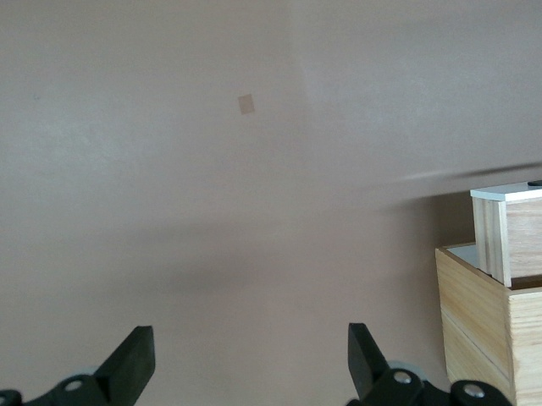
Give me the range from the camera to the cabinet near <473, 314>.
roughly 46.2 cm
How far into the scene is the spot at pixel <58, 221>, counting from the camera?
roughly 60.8 cm
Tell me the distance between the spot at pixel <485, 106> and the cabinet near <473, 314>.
roughly 32.9 cm
